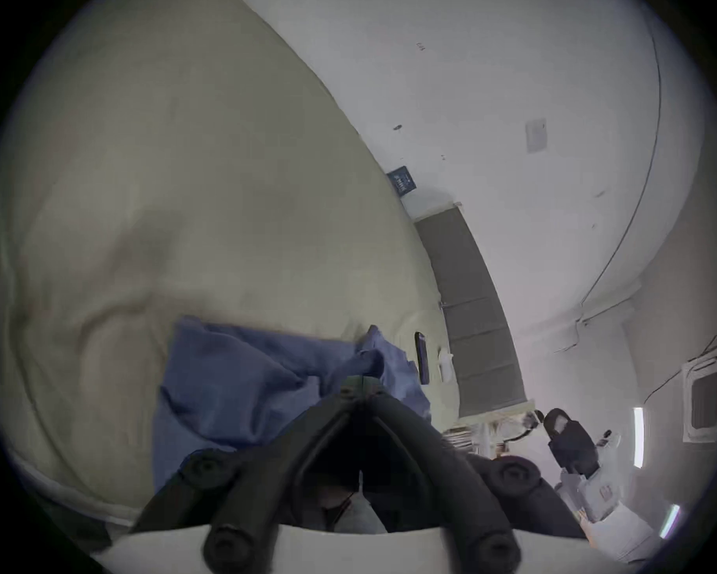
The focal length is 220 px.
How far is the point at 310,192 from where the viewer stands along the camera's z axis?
1.043 feet

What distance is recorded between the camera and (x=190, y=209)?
14.0 centimetres

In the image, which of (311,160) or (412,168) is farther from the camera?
(412,168)

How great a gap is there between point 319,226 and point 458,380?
0.84m

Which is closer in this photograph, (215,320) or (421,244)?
(215,320)

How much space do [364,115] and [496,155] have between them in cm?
79.8

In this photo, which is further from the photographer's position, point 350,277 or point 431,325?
point 431,325

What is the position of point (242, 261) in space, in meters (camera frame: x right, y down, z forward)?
(-0.103, -0.023, 0.181)

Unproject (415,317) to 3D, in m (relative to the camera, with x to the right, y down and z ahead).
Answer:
(0.164, 0.090, 0.630)

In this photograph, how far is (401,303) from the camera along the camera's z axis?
55.9 centimetres

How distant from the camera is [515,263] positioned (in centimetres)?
187.2

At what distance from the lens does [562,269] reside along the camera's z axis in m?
1.98

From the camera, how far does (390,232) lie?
26.80 inches

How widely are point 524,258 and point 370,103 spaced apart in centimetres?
198.2

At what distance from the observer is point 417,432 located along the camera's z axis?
0.203ft

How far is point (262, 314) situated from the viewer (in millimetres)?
186

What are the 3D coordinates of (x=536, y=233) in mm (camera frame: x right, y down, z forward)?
(1577, -474, 1523)

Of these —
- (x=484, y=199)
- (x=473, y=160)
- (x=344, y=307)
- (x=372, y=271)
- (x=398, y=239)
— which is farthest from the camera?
(x=484, y=199)

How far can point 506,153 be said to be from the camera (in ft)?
3.21

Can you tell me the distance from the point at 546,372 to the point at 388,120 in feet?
13.31

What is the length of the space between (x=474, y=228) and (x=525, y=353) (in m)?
2.86

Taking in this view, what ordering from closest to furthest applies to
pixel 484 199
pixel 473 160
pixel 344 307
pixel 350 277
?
pixel 344 307 → pixel 350 277 → pixel 473 160 → pixel 484 199

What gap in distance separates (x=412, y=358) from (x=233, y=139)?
1.845ft
